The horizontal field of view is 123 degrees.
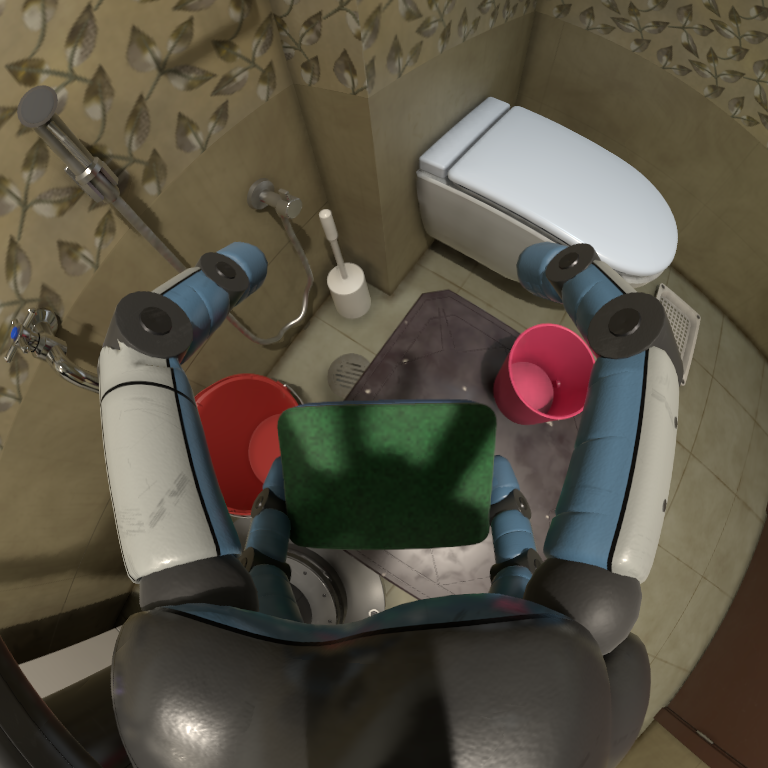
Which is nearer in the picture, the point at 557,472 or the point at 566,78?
the point at 557,472

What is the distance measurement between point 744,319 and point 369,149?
4.692 ft

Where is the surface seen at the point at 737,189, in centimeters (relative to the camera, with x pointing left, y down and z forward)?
(-100.6, -55.4, 53.9)

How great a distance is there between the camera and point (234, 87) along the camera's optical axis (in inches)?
13.45

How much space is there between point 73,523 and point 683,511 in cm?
157.2

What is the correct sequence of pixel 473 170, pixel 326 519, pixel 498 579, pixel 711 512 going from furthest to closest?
pixel 711 512 → pixel 473 170 → pixel 326 519 → pixel 498 579

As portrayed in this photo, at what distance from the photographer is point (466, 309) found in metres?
0.507

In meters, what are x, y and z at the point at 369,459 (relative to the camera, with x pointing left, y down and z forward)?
(0.006, 0.031, 0.145)

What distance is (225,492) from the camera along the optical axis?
0.689 m

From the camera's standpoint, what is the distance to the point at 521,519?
0.444 feet

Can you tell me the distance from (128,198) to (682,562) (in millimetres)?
1521

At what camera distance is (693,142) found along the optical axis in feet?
1.793

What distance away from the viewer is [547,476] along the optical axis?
44.1 centimetres

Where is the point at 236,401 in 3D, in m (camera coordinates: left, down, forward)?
(0.336, 0.040, 0.764)

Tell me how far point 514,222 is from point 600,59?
2.130ft

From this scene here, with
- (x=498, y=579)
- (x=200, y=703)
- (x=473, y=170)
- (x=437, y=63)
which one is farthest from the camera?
(x=473, y=170)

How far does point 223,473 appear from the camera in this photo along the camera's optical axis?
2.447 ft

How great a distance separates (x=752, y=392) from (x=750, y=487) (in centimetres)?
35.4

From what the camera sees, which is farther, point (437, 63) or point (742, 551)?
point (742, 551)

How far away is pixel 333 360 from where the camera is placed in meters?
0.946

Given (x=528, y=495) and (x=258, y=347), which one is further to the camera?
(x=258, y=347)

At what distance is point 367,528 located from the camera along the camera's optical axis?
14.6cm

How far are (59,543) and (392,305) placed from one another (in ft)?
3.351
